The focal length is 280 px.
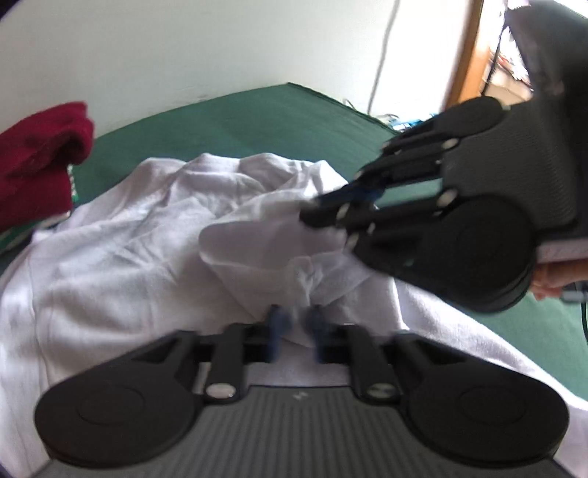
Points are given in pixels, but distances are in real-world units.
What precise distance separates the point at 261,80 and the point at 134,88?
0.848 ft

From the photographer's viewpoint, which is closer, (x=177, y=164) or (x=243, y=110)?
(x=177, y=164)

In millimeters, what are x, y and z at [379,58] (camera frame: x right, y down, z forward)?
(221, -537, 633)

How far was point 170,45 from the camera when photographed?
331 mm

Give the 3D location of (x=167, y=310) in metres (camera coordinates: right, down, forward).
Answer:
(-0.082, 0.040, 0.150)

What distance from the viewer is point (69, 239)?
6.05 inches

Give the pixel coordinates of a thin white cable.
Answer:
(382, 55)

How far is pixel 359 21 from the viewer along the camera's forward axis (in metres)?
0.509

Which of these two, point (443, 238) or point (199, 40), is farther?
point (199, 40)

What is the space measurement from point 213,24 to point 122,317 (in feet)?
1.586

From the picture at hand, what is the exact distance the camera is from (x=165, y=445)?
0.129 feet

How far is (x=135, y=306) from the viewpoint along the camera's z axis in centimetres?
14.6

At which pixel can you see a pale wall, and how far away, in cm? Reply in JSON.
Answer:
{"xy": [184, 44], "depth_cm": 34.5}

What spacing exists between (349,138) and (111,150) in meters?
0.336

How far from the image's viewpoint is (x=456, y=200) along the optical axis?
0.293 feet

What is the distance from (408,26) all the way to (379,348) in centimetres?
92.9

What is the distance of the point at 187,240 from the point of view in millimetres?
179

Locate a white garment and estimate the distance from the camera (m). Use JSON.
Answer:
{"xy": [121, 235], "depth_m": 0.176}

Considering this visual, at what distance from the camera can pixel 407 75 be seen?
2.476 feet

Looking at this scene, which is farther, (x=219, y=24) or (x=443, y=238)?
(x=219, y=24)
